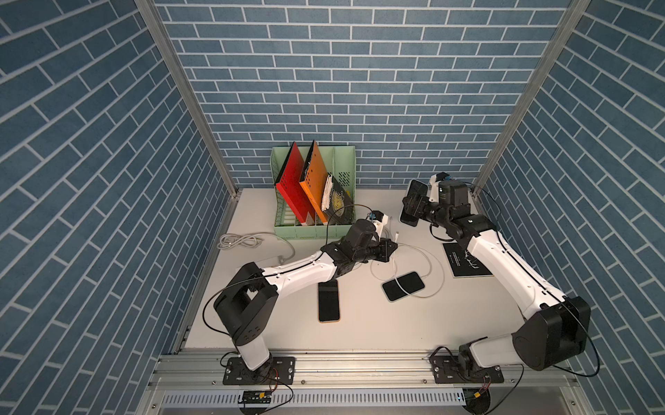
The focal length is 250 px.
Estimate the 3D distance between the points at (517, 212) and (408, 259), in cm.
46.0
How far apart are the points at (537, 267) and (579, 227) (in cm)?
22.3
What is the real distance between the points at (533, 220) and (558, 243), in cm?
12.8
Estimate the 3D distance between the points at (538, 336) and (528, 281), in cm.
9.0
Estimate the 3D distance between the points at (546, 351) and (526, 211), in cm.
66.3
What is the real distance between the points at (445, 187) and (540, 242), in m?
0.517
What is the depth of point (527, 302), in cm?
45.1
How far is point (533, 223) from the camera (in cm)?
90.3
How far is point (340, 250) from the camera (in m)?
0.679
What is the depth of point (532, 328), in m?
0.430
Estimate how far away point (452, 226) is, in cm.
59.6
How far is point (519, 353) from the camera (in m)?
0.473
